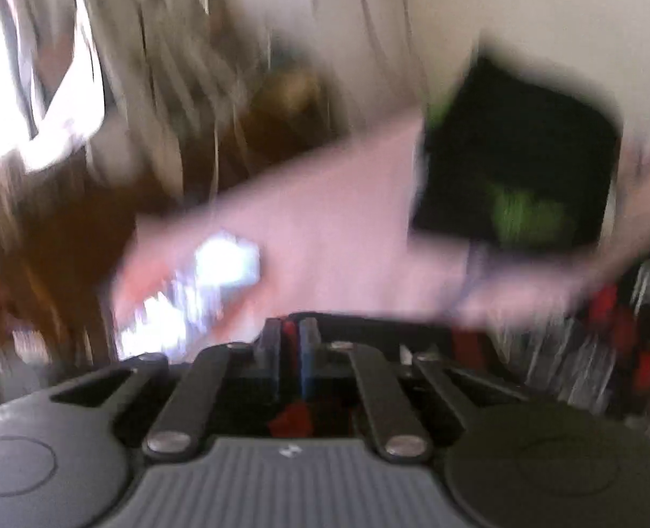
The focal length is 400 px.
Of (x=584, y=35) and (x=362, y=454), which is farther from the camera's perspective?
(x=584, y=35)

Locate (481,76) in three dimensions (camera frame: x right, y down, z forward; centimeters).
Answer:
(15.8, -18.2, 34.0)

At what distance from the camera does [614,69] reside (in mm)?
352

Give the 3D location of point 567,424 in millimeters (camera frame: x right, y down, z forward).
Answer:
(44, 30, 58)

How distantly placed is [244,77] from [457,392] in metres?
0.68

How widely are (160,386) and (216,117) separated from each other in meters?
0.62

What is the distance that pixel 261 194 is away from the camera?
1.749 feet

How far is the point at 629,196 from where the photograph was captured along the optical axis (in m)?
0.30

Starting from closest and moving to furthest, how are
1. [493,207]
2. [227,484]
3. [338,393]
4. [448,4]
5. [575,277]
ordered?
[227,484] → [338,393] → [575,277] → [493,207] → [448,4]

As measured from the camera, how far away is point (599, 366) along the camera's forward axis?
0.21 metres

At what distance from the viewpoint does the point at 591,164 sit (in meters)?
0.29

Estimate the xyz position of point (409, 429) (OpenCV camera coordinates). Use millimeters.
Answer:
(14, 28, 62)

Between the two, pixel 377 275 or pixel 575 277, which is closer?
pixel 575 277

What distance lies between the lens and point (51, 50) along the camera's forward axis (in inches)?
40.07

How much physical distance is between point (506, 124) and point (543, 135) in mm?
38

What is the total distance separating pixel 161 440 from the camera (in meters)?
0.06

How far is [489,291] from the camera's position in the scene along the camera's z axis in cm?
30.5

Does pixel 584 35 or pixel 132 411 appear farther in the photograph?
pixel 584 35

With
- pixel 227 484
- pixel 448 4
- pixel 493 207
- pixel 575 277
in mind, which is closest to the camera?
pixel 227 484

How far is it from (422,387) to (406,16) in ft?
2.19

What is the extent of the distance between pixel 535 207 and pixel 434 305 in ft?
0.41

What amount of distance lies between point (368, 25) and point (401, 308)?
51.8 cm

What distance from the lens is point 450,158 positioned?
0.36 metres
